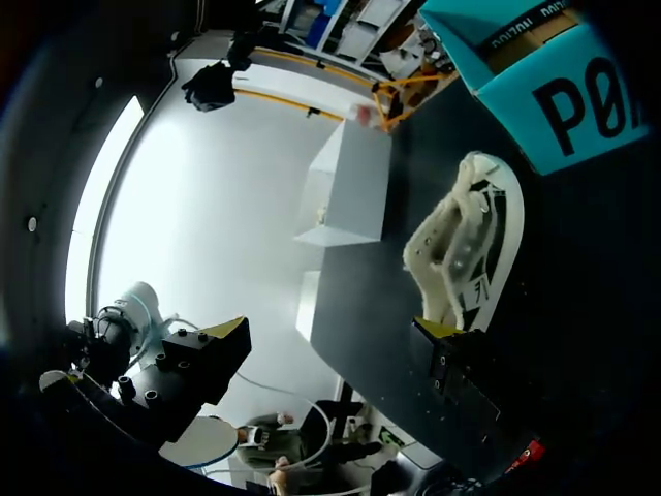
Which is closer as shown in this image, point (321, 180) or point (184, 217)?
point (321, 180)

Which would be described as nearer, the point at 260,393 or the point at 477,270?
the point at 477,270

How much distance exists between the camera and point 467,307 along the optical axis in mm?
194

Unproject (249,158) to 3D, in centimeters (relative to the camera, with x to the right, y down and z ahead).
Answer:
(-70.0, -73.6, 165.0)

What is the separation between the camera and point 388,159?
523 millimetres

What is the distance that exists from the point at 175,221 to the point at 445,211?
6.013 feet

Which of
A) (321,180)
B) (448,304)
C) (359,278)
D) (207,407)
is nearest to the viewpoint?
(448,304)

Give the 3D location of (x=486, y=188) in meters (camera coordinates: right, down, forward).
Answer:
(0.170, -0.063, 0.191)

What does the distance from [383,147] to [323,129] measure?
1.643 meters

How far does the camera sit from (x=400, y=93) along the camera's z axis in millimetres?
1785

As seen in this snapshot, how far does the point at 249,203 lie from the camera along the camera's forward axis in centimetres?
162.8

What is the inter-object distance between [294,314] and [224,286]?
1.959 ft

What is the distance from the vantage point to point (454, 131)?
31.3 cm

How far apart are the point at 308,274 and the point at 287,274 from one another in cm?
18.4

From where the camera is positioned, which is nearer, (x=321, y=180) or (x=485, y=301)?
(x=485, y=301)

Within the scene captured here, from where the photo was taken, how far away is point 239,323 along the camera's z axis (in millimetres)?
98

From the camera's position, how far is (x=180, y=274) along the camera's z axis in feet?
4.589

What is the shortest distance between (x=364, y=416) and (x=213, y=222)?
2.011 m

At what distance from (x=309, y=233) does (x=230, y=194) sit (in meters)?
1.297

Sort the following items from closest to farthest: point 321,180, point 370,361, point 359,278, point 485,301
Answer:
1. point 485,301
2. point 370,361
3. point 359,278
4. point 321,180

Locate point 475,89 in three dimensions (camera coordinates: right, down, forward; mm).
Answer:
(110, -121, 108)

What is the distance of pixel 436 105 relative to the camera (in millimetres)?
365

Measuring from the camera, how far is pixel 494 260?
0.616 feet
